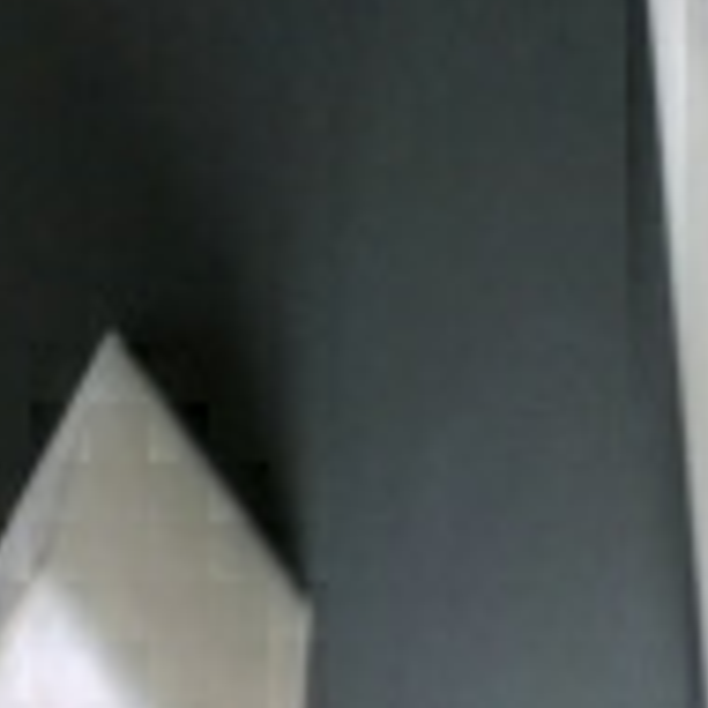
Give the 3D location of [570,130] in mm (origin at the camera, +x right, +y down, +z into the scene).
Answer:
(24, -14, 128)

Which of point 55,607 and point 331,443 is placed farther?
point 331,443

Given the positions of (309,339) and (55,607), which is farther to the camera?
(309,339)

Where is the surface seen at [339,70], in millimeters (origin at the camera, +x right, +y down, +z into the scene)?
(-2, -17, 127)

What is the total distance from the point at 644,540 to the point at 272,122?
0.052m

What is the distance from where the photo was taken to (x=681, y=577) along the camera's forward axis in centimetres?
14.0

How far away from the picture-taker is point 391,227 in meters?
0.131

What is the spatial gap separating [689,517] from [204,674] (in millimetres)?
58

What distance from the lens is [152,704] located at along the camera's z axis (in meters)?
0.111

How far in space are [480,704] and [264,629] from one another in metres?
0.029

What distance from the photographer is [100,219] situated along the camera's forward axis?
13.1 cm

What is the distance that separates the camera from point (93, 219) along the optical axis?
131 millimetres

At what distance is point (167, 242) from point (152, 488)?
0.053 feet

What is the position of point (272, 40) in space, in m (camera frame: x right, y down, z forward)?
(-0.009, -0.019, 0.127)

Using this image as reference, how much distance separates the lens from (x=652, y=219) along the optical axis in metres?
0.130

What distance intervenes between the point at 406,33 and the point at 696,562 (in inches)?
1.98

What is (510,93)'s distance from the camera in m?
0.127

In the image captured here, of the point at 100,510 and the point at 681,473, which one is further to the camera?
the point at 681,473

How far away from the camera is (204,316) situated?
13.3cm

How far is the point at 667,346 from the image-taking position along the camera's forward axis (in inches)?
5.26

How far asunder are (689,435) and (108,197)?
68mm
